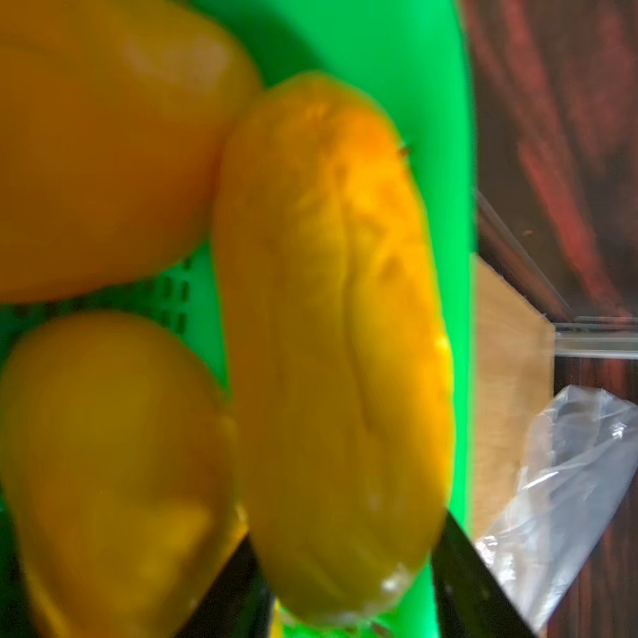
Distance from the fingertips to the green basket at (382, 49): twelve centimetres.
